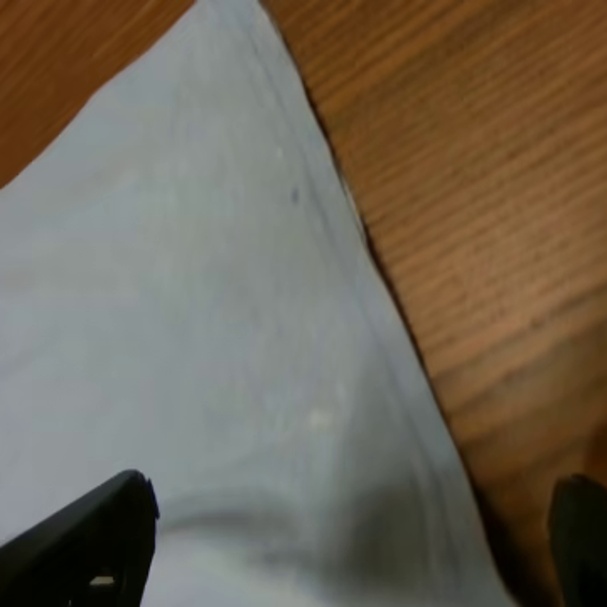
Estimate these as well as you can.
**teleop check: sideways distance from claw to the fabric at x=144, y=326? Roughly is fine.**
8 cm left

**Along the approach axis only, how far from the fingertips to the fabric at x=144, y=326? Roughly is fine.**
~11 cm

